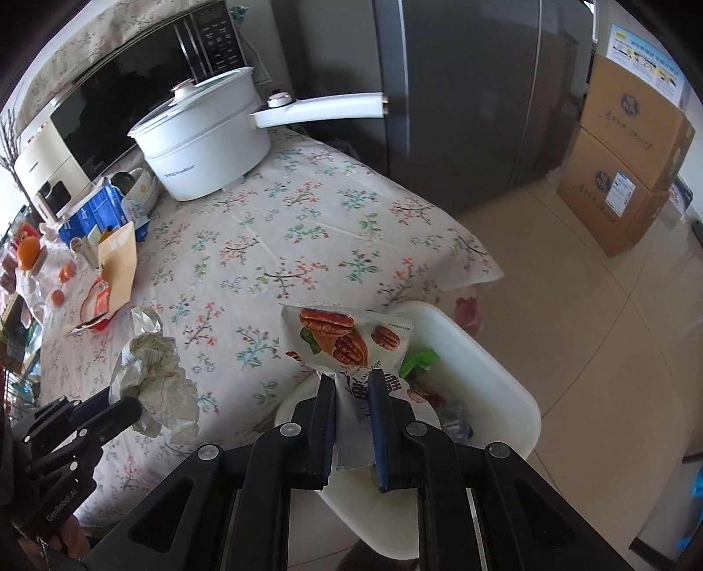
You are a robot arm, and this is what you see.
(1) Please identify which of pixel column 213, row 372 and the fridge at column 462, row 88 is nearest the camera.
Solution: pixel column 213, row 372
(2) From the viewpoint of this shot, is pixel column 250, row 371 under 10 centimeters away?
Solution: no
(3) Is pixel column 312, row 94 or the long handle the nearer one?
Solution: long handle
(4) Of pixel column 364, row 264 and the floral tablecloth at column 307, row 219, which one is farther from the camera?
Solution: floral tablecloth at column 307, row 219
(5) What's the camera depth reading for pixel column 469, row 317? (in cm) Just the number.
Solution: 35.7
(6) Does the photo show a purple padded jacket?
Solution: no
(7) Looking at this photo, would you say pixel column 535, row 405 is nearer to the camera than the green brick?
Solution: green brick not found
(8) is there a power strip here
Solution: no
